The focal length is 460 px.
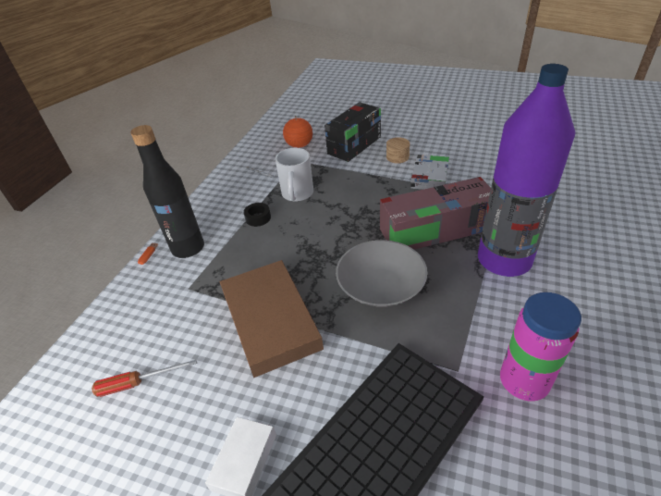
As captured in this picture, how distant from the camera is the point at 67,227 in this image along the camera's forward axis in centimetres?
202.2

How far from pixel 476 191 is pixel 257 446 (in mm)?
528

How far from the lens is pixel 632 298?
67.2cm

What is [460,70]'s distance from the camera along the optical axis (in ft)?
4.272

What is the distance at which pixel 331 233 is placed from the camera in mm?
828

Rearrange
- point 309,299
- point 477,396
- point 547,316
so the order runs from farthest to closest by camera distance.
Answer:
point 309,299 → point 477,396 → point 547,316

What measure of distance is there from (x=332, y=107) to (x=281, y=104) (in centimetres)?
14.1

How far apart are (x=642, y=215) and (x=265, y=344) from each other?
0.693 m

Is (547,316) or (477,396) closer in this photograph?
(547,316)

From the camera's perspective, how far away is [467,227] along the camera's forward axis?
2.557 ft

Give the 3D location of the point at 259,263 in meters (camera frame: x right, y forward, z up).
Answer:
(-0.122, 0.786, -0.026)

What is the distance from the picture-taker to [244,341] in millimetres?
631

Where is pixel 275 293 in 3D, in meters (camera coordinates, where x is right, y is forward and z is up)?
(-0.084, 0.690, -0.069)

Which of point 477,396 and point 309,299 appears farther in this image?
point 309,299

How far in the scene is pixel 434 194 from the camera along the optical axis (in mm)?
778

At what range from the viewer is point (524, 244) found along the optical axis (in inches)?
26.50

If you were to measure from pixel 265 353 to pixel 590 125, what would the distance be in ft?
2.968

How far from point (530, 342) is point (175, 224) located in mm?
562

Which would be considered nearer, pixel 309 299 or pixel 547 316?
pixel 547 316

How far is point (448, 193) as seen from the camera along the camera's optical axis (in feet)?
2.547

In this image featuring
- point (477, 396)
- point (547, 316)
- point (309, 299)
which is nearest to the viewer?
point (547, 316)

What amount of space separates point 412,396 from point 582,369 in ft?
0.765

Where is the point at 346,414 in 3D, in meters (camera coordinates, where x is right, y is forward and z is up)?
(0.019, 0.555, -0.203)
